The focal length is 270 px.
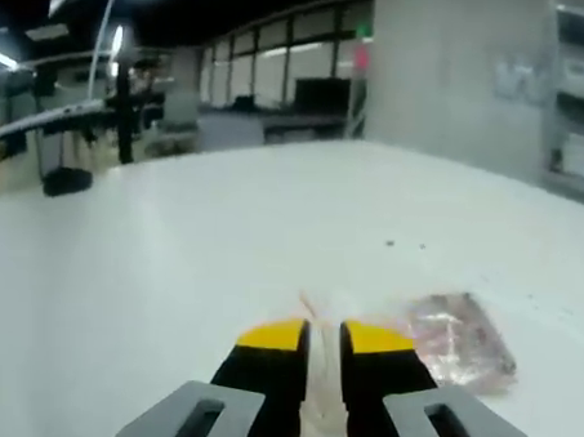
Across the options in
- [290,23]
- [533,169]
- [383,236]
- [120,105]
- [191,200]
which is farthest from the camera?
[290,23]

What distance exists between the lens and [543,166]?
167.9cm

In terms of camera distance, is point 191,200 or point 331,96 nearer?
point 191,200

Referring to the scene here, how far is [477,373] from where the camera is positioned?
0.105 meters

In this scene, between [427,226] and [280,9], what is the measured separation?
16.010 ft

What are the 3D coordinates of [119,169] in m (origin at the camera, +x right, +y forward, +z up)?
(-0.357, 0.470, 0.091)

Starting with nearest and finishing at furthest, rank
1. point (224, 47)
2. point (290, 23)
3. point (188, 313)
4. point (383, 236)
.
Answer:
point (188, 313)
point (383, 236)
point (290, 23)
point (224, 47)

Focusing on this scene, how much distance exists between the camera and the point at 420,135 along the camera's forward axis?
2.653 meters

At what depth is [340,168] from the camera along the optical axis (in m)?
0.536

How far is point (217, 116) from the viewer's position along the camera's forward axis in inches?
92.83

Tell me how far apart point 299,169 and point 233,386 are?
45.9cm

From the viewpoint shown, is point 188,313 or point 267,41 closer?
point 188,313

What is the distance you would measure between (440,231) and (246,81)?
5083 mm

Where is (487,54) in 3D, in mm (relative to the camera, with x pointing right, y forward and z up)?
(1965, 1838, 1633)

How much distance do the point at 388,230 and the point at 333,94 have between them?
3.400 m

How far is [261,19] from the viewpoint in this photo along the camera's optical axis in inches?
157.19

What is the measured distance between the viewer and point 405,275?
21.1 centimetres

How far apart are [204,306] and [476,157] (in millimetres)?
2868

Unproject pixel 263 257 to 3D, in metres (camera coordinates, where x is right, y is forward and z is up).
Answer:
(-0.025, 0.234, -0.034)

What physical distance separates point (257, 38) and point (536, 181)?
4870 mm

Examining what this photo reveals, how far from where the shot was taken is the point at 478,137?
7.100 ft

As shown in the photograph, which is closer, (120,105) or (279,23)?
(120,105)

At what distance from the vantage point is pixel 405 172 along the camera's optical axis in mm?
541
